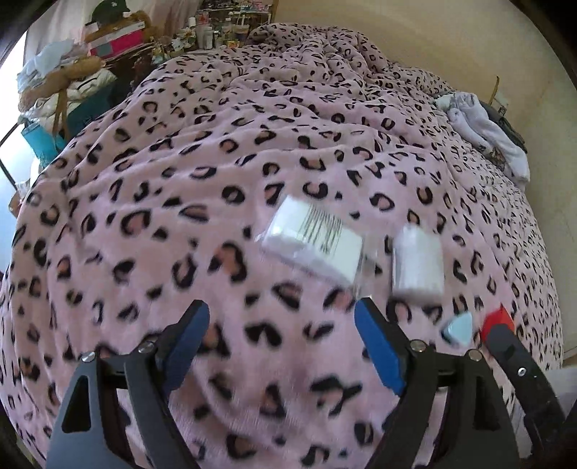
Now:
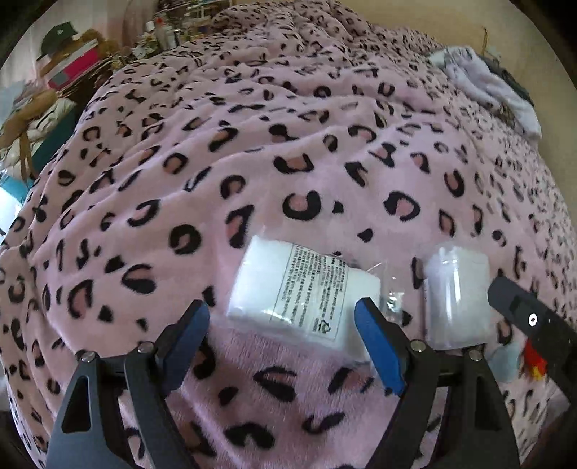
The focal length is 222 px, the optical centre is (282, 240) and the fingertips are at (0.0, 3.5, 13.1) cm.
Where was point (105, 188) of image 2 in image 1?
[166, 150]
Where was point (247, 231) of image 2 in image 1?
[279, 196]
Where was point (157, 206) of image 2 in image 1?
[213, 171]
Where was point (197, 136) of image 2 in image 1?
[245, 131]
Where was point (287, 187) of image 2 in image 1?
[306, 177]
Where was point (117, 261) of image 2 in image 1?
[176, 200]
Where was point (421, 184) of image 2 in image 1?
[399, 191]
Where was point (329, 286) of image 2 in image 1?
[331, 230]
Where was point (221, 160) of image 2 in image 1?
[263, 151]
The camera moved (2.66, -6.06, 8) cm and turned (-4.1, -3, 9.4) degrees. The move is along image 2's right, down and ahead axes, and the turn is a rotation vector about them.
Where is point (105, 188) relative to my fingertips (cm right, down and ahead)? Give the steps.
Same point in image 1: (166, 150)
Lens distortion: too large to triangulate
Estimated depth ≈ 18.6 cm
Right of the camera ≈ -19.9 cm
Down from the camera ≈ -5.9 cm
From the fingertips = (right, down, depth) - fingertips = (-19.9, -5.9, 18.6) - (0.0, 3.5, 13.1) = (-19.9, -9.4, 5.5) cm
Between the fingers? no
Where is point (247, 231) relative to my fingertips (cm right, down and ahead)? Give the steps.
Same point in image 1: (279, 196)
Lens distortion: small
With the camera's turn undone = (279, 196) rotated by (4.1, 3, -9.4) degrees = (282, 179)
Parallax in y = 179 - 231 = -52 px
Pixels from centre = 179 - 240 = -61 px
Depth = (focal length * move down - pixels from centre * move ahead) / parallax = (222 * (-6.06) - (-61) * 8) / (-52) = (-1345.32 - (-488)) / (-52) = -857.32 / (-52) = 16.5 cm
Right of the camera = (x - centre x) * depth / focal length = (247 - 282) * 16.5 / 222 = -2.6 cm
Down from the camera = (y - centre y) * depth / focal length = (231 - 240) * 16.5 / 222 = -0.7 cm
From the fingertips = (right, down, depth) - fingertips = (-2.6, -0.7, 16.5) - (0.0, 3.5, 13.1) = (-2.6, -4.2, 3.4) cm
Between the fingers? no
